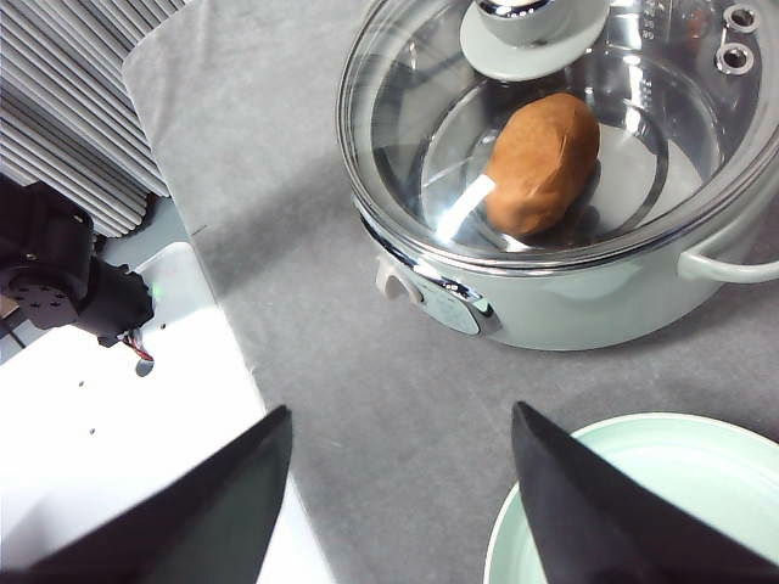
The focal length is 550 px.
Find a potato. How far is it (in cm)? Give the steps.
Pixel: (544, 155)
Endpoints: (506, 232), (574, 96)
Size in pixels = sqrt((574 - 506)**2 + (232 - 96)**2) = 152 px
Physical size ~ 8.9 cm
Distance from the camera = focal length * physical size / size in pixels = 550 * 8.9 / 152 = 32.2 cm
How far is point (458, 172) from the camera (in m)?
0.404
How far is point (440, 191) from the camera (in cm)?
39.7
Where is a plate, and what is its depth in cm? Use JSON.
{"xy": [712, 467], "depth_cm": 30.8}
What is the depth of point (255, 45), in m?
0.609
